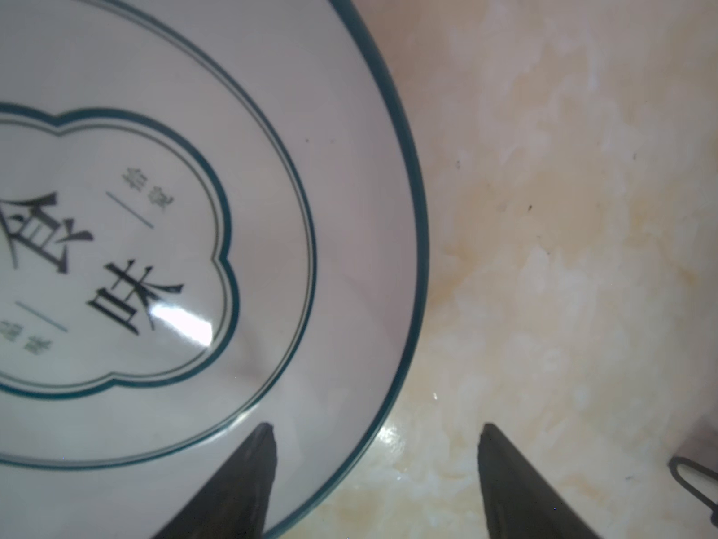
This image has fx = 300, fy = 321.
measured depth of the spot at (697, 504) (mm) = 215
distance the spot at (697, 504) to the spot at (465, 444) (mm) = 230
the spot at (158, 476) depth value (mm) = 113
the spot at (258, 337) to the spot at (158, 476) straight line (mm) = 60
